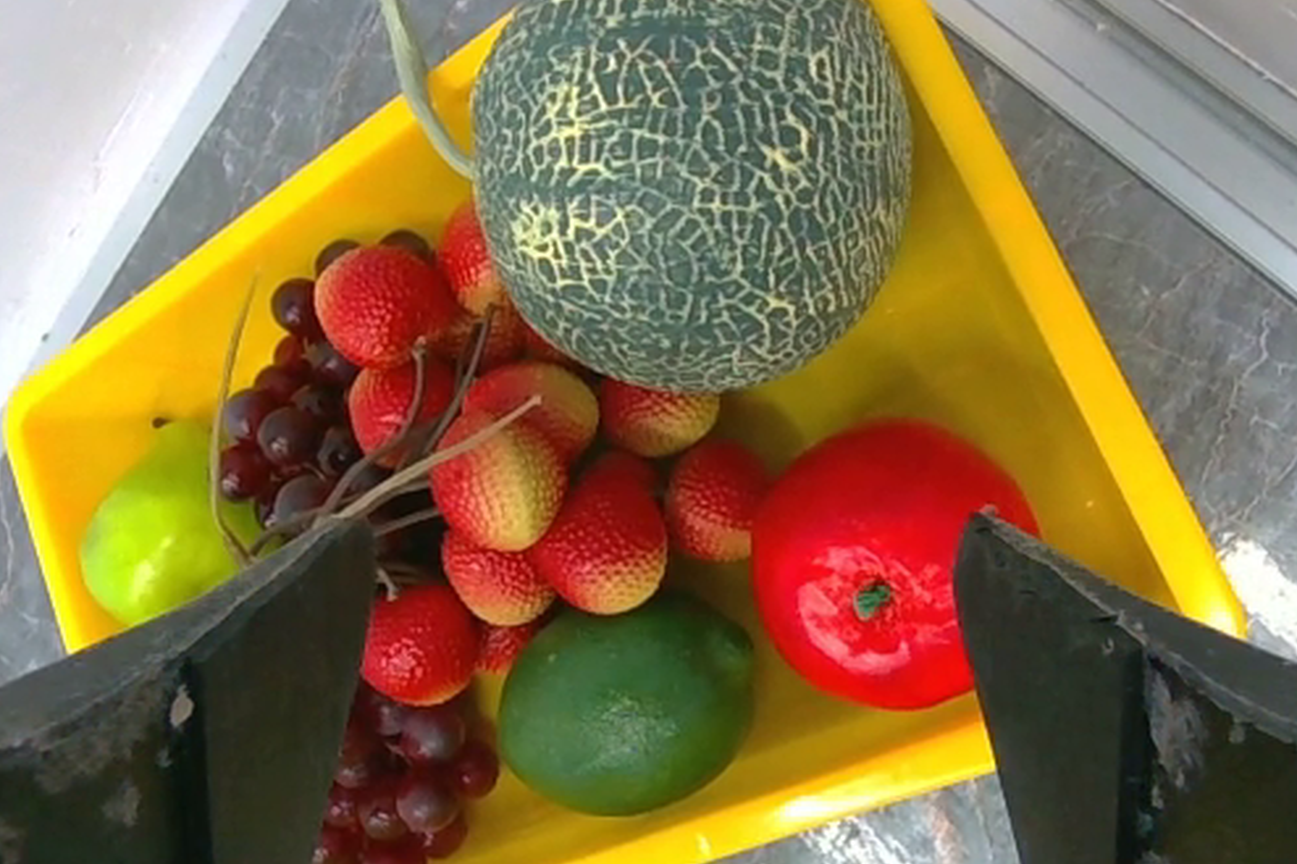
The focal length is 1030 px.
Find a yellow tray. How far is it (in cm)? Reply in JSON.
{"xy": [980, 340], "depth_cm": 30.4}
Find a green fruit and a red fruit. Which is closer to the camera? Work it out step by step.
Green fruit: at (623, 707), depth ≈ 28.6 cm
Red fruit: at (857, 529), depth ≈ 25.0 cm
Comparison: 25.0 < 28.6
Closer: red fruit
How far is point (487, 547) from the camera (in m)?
0.303
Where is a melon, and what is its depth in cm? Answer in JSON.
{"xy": [689, 169], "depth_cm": 22.0}
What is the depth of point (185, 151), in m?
0.455
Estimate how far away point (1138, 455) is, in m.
0.233
